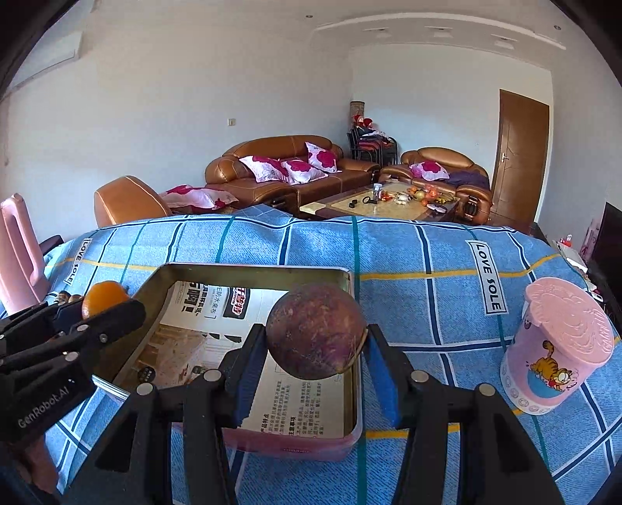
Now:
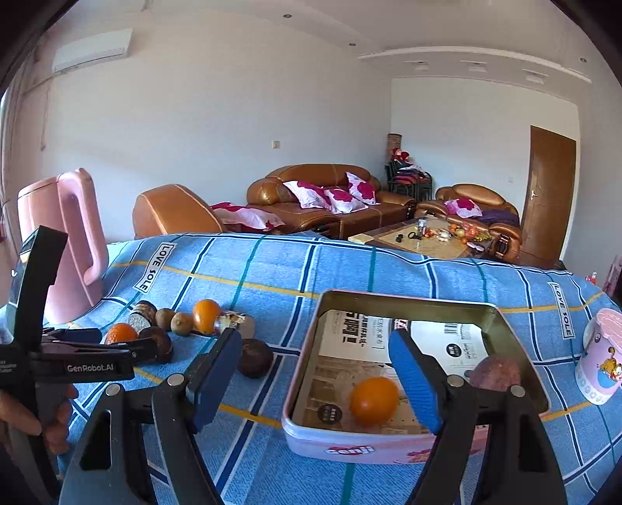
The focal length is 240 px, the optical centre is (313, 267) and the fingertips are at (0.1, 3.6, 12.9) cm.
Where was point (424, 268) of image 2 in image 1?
[283, 232]
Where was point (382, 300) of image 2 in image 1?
[213, 269]
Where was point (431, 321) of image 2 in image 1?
[272, 289]
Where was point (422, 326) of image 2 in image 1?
[261, 295]
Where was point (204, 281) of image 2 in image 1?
[105, 267]
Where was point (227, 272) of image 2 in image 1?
[119, 257]
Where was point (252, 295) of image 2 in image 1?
[132, 275]
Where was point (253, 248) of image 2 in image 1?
[138, 233]
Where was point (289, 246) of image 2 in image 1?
[163, 227]
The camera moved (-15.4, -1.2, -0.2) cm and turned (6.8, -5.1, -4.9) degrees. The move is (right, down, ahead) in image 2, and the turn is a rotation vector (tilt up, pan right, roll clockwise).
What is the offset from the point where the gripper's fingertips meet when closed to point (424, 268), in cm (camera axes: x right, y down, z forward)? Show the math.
In image 1: (283, 232)
Lens distortion: too large to triangulate
Estimated depth ≈ 28.9 cm
Right of the camera ≈ 14.5 cm
Down from the camera ≈ 0.1 cm
From the fingertips = (right, down, depth) − fingertips = (14.5, 0.1, 28.9) − (0.1, 3.6, 12.9) = (14.4, -3.5, 16.0) cm
Would the fingertips close on that exact spot? no
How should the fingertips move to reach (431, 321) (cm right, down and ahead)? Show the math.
In image 1: (272, 289)
Lens distortion: too large to triangulate
Estimated depth ≈ 24.1 cm
Right of the camera ≈ 13.2 cm
Down from the camera ≈ 6.0 cm
From the fingertips = (right, down, depth) − fingertips = (13.2, 6.0, 24.1) − (0.1, 3.6, 12.9) = (13.1, 2.4, 11.2) cm
Would the fingertips close on that exact spot? no
